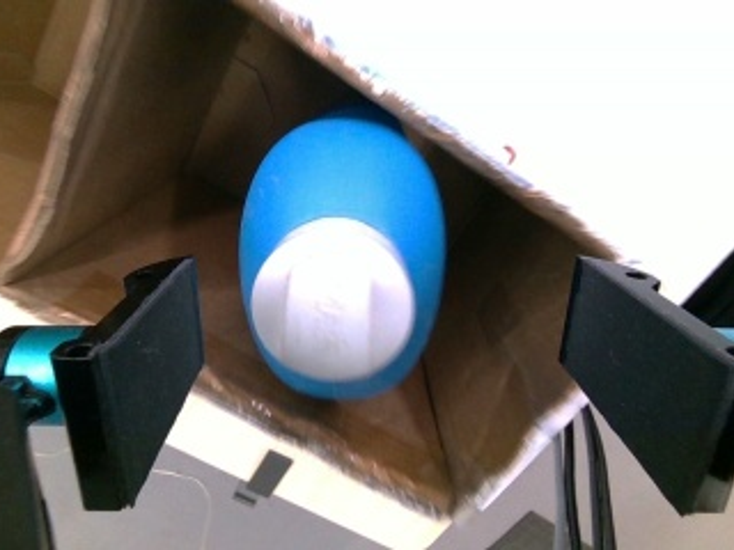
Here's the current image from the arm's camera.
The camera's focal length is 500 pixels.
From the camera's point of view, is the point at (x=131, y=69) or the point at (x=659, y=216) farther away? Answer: point at (x=659, y=216)
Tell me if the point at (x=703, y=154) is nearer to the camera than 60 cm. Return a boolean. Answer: true
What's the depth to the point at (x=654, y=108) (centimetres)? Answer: 27.2
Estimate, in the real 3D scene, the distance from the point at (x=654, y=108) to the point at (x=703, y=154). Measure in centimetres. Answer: 3.9
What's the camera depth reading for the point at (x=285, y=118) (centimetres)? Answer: 26.8
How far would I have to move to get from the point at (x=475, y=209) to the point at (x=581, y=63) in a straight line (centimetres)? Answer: 9.1
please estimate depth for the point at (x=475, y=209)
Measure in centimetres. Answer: 28.9
